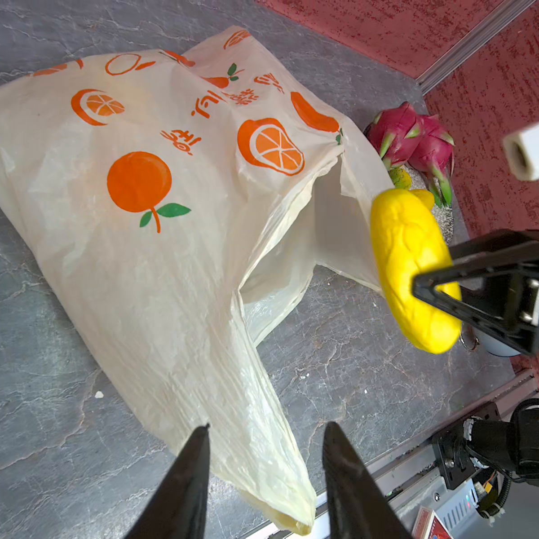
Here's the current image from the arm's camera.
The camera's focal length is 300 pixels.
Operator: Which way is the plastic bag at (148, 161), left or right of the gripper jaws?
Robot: left
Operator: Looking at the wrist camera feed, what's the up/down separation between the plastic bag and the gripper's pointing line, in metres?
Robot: up 0.057 m
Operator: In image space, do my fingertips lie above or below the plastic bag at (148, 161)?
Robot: below
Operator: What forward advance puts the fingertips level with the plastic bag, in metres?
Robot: 0.142 m
